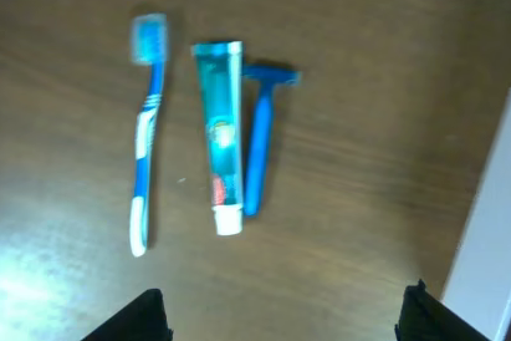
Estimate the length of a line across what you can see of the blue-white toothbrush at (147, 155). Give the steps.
Physical span ≈ 18.1 cm
Edges: (147, 243), (148, 15)
Span in the image = √((148 - 147)² + (243 - 15)²) = 228 px
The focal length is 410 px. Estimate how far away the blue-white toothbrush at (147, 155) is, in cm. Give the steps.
Depth = focal length · physical span / span in the image = 410 · 18.1 / 228 = 32.5 cm
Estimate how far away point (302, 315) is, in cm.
32.8
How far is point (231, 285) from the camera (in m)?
0.33
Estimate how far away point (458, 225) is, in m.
0.31
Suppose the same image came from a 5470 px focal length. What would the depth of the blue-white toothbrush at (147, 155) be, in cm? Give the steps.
Depth = focal length · physical span / span in the image = 5470 · 18.1 / 228 = 434.2 cm
